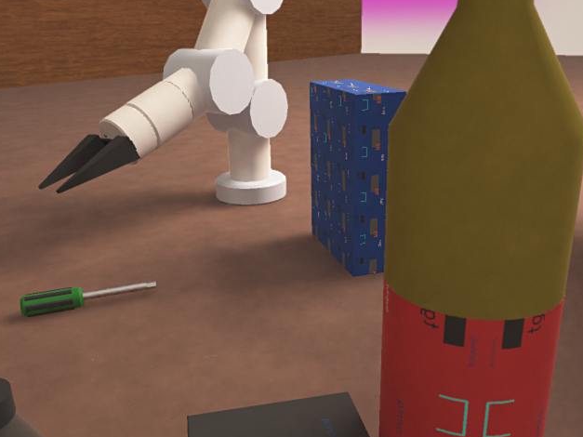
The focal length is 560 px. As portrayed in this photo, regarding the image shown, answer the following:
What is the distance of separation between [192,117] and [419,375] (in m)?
0.59

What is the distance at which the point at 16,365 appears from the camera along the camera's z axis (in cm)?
49.4

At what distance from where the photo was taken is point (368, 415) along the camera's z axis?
16.51 inches

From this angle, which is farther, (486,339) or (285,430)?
(285,430)

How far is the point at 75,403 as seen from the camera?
0.44 meters

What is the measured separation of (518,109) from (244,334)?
14.79 inches

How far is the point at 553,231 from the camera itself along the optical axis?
235 mm

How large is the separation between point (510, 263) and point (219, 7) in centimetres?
69.6

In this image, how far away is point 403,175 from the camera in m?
0.25

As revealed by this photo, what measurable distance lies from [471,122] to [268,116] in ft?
2.26

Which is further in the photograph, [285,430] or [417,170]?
[285,430]

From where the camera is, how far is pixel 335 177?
0.67 meters

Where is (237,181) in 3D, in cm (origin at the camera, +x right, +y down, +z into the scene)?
(-9.0, -6.2, 93.0)

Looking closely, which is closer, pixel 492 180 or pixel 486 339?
pixel 492 180

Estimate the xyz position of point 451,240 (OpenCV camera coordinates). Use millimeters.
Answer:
(69, 9, 238)

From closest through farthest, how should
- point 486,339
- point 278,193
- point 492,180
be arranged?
1. point 492,180
2. point 486,339
3. point 278,193

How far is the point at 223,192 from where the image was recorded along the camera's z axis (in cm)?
92.3

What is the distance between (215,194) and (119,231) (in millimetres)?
212

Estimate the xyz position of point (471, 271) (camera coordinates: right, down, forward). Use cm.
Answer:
(7.7, 2.3, 23.8)

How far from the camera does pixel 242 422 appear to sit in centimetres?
31.9

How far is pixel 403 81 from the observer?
9.130 ft

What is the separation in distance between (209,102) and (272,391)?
0.47 meters

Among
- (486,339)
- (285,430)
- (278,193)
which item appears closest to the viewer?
(486,339)
